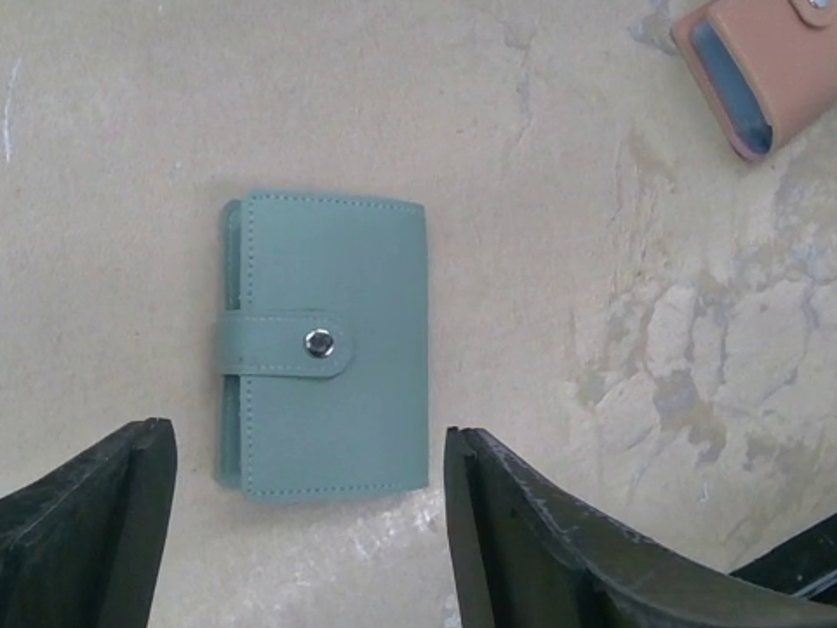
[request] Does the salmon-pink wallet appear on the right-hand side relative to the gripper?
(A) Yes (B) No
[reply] (A) Yes
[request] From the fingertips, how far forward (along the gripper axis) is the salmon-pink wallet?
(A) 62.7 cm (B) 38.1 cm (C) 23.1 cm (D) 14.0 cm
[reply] (C) 23.1 cm
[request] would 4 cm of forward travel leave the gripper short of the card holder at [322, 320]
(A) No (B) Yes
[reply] (B) Yes
